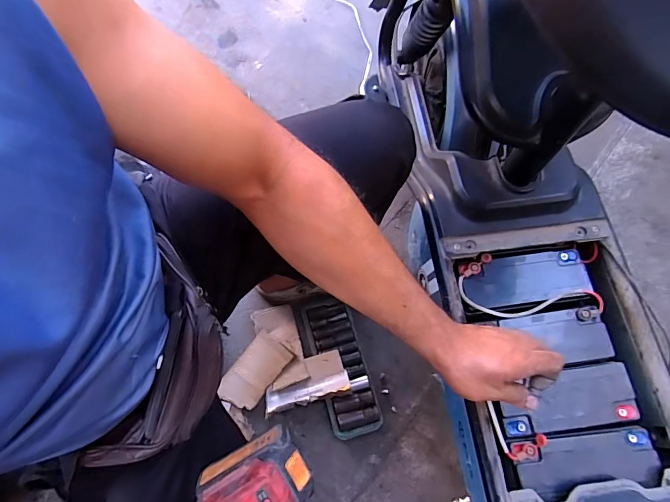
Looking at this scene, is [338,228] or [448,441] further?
[448,441]

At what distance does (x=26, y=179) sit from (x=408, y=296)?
0.312 meters

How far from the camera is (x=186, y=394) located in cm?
47.7

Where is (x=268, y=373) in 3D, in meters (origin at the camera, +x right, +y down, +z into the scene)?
(-0.136, 0.249, 0.834)

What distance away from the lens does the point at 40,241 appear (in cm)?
20.7

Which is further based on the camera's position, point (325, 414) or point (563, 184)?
point (325, 414)

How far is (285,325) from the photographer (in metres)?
0.886

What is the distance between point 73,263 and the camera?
23.2cm

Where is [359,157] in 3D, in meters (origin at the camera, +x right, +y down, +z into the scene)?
(0.027, -0.102, 0.445)

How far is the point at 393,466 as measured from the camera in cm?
76.7

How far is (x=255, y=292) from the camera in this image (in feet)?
2.924

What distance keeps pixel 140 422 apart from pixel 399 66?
28.11 inches

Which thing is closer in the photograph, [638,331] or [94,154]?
[94,154]

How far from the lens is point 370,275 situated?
0.382m

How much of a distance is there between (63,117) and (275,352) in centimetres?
69.9

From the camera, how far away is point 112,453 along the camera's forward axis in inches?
19.01

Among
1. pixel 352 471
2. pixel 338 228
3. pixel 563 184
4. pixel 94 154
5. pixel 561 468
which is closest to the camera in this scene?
pixel 94 154

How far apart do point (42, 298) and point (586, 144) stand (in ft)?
3.909

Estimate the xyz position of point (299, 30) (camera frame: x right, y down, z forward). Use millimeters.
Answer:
(-110, -682, 1264)

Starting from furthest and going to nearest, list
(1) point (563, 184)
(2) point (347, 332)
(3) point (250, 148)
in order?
(2) point (347, 332) > (1) point (563, 184) > (3) point (250, 148)

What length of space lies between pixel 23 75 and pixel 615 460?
2.191 ft

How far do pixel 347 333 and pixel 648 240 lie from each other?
2.401ft

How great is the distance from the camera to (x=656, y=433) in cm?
52.4
